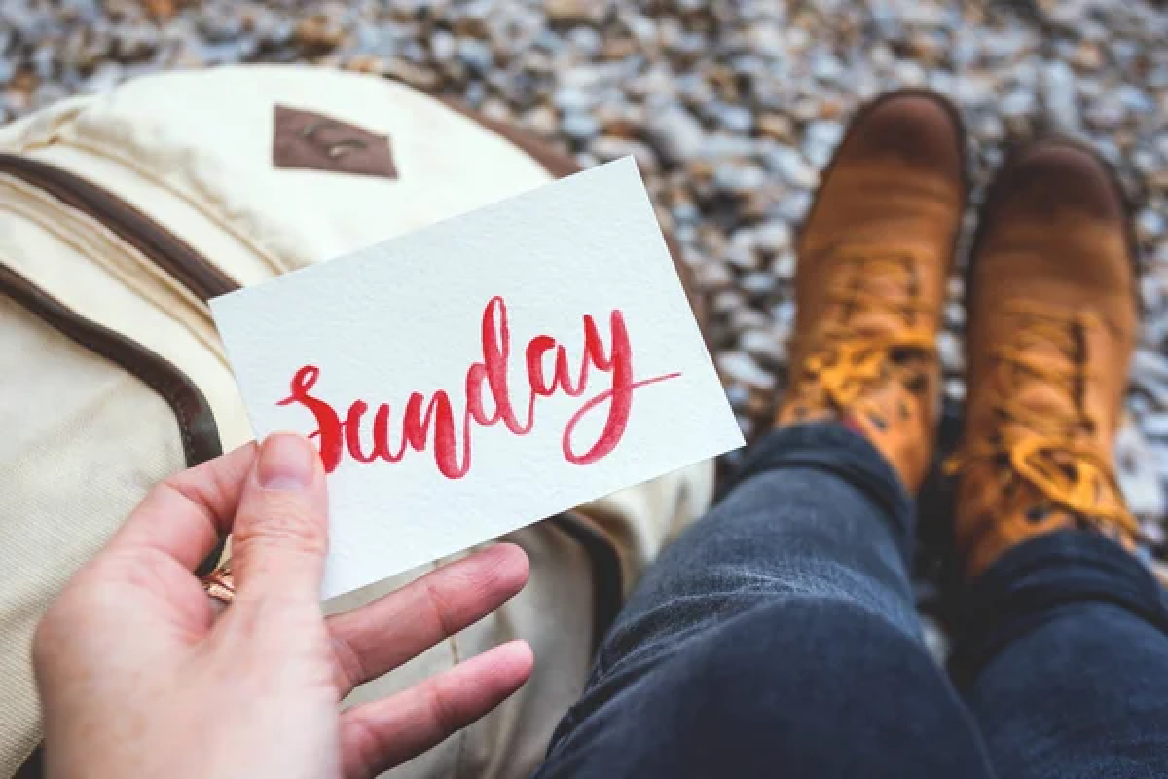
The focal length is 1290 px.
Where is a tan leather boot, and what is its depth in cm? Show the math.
Pixel: (1048, 355)
Opposite edges: (1028, 538), (1063, 141)
Size in the image = √((1063 - 1028)² + (538 - 141)²) = 399 px
Real size ≈ 21.6 cm
Distance = focal length · real size / size in the image = 1290 · 21.6 / 399 = 69.8 cm
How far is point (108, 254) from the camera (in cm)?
45.6
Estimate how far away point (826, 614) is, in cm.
35.7
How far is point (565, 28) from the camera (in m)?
0.826
